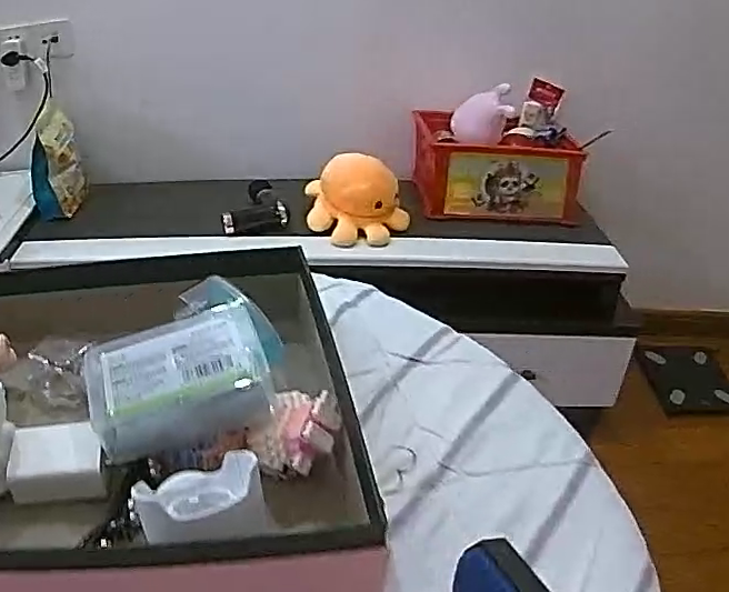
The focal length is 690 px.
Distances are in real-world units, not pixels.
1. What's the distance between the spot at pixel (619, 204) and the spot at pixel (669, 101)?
11.3 inches
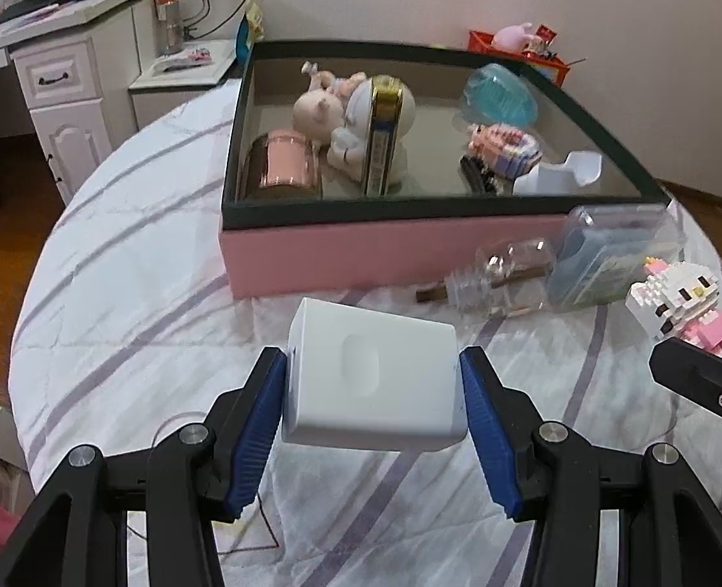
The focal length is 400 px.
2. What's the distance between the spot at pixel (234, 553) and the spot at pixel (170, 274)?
5.6 inches
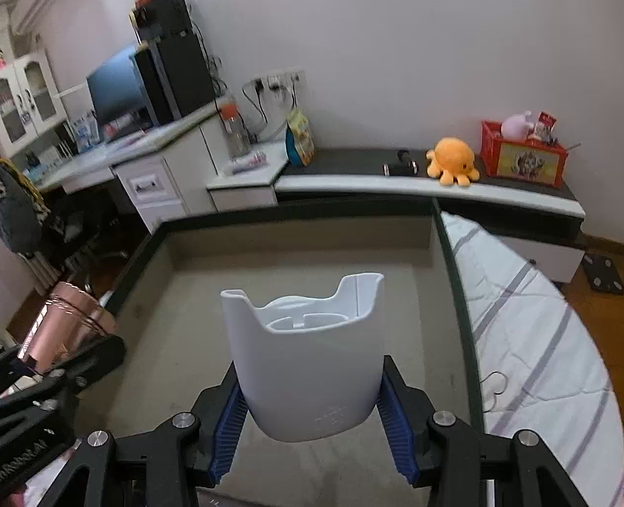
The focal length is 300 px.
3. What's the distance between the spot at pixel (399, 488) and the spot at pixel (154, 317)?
10.3 inches
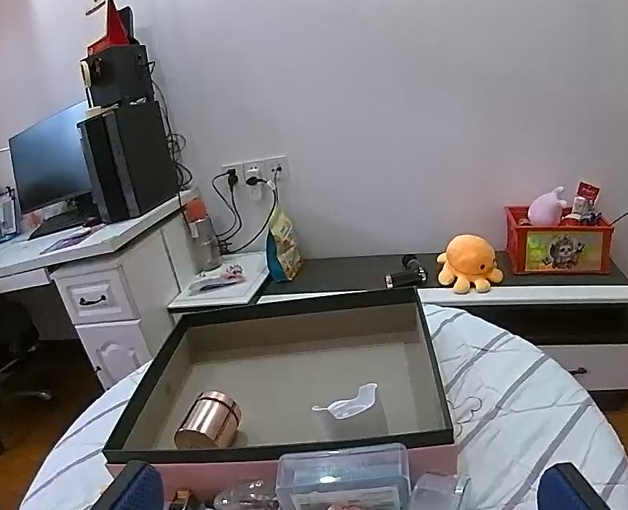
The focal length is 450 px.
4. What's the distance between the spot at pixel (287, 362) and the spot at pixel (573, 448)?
12.2 inches
